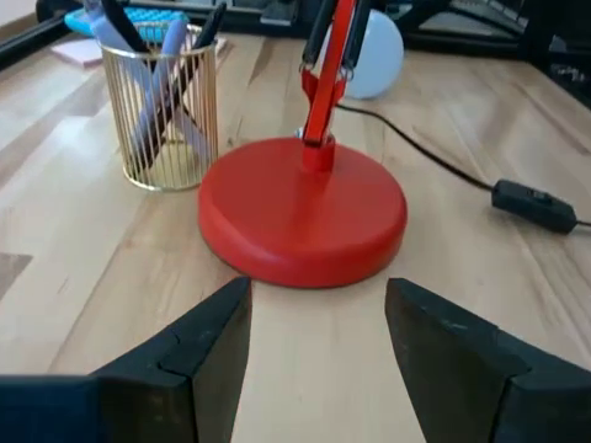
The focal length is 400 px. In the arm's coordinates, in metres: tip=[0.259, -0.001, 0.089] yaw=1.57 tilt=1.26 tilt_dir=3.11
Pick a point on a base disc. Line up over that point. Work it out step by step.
Base disc: pixel (301, 227)
Where the gripper would land: below the image
Error right in the image ≈ 0.006 m
Error up in the image ≈ 0.121 m
Image right, in the arm's axes = (cos(yaw), sin(yaw)) = (cos(1.57), sin(1.57)) = (0.001, 1.000)
Image up, in the arm's axes = (-sin(yaw), cos(yaw)) = (-1.000, 0.001)
Move = error right × image right + error up × image up = 0.006 × (0.001, 1.000) + 0.121 × (-1.000, 0.001) = (-0.121, 0.006) m
New position = tip + move = (0.259, -0.001) + (-0.121, 0.006) = (0.138, 0.005) m
Length of the move = √((-0.121)² + 0.006²) = 0.121 m
Lined up before the move (within 0.02 m)? 0.121 ≥ 0.02, so no
